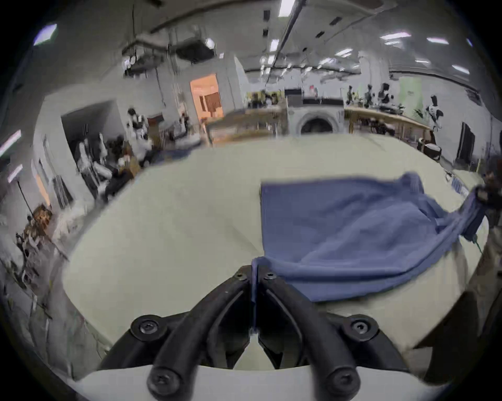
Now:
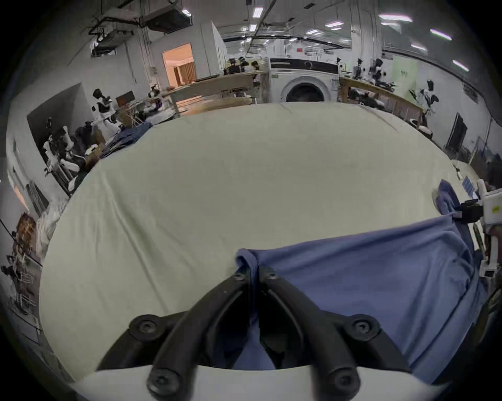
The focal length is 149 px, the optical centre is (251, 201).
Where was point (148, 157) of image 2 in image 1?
[202, 168]
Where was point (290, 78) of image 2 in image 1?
[303, 114]
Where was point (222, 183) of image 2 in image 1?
[261, 182]
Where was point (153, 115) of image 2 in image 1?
[181, 138]
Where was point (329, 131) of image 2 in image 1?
[328, 155]
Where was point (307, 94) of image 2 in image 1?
[319, 126]
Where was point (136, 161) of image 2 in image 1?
[191, 170]
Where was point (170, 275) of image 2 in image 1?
[234, 219]
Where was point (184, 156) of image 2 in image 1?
[232, 169]
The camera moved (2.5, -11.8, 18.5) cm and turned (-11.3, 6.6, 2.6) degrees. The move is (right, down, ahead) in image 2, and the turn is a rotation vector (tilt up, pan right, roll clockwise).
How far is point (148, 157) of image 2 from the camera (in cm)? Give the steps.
Match in image 1: (202, 168)
Lens distortion: too large to triangulate
Depth: about 38.3 cm
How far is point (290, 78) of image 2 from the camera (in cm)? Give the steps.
Match in image 1: (303, 114)
Lens distortion: too large to triangulate
Depth: about 83.9 cm
